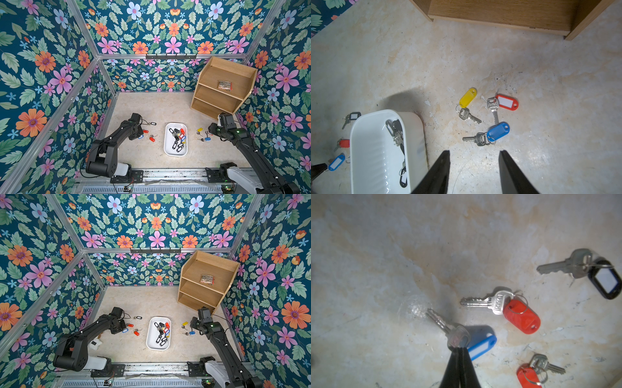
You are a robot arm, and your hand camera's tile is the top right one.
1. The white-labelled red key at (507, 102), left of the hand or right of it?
right
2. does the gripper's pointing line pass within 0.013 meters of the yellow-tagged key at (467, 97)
no
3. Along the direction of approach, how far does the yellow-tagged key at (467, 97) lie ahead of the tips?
15.2 centimeters
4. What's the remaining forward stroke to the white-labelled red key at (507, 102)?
12.8 centimeters
